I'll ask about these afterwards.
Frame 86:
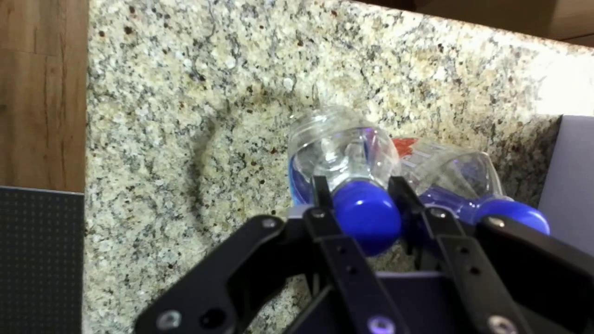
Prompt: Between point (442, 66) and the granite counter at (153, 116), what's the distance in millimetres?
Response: Going straight from point (442, 66) to the granite counter at (153, 116) covers 275 mm.

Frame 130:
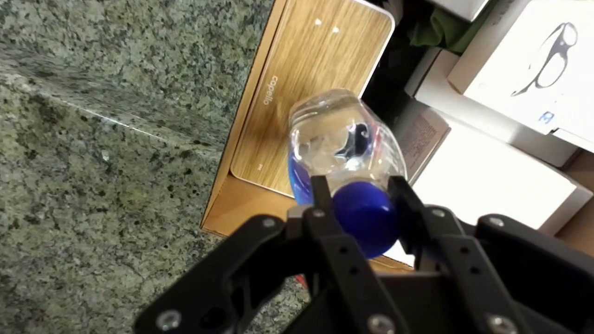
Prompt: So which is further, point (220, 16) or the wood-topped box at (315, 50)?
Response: Between point (220, 16) and the wood-topped box at (315, 50), the more distant from the lens is point (220, 16).

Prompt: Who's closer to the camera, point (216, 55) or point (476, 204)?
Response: Between point (216, 55) and point (476, 204), the one that comes first in depth is point (476, 204).

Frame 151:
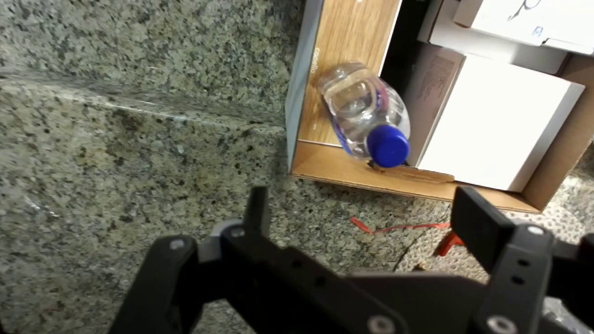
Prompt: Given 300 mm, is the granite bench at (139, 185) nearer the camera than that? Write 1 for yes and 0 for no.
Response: 0

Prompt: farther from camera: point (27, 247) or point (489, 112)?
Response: Between point (27, 247) and point (489, 112), the one lying at greater depth is point (27, 247).

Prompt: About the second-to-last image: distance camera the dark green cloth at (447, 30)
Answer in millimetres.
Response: Looking through the camera, the dark green cloth at (447, 30) is about 310 mm away.

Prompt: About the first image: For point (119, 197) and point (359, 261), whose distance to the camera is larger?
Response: From the camera's viewpoint, the farther of point (119, 197) and point (359, 261) is point (119, 197).

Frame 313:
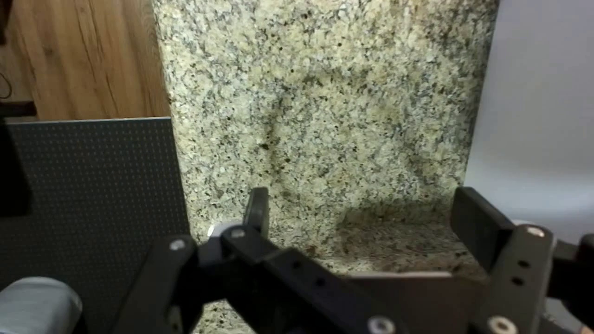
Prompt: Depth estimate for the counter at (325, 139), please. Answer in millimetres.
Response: The estimated depth of the counter at (325, 139) from the camera is 521 mm.

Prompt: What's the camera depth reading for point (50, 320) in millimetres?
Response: The range from the camera to point (50, 320) is 1388 mm.

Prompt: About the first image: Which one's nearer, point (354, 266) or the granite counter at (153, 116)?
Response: Comparing how far point (354, 266) and the granite counter at (153, 116) are from the camera, the nearer is point (354, 266).

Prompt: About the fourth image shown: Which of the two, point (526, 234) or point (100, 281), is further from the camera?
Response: Seen from the camera, of point (526, 234) and point (100, 281) the further one is point (100, 281).

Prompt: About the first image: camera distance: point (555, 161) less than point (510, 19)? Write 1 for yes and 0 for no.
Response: 1

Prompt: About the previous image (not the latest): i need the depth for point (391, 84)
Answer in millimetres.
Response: Point (391, 84) has a depth from the camera of 498 mm.

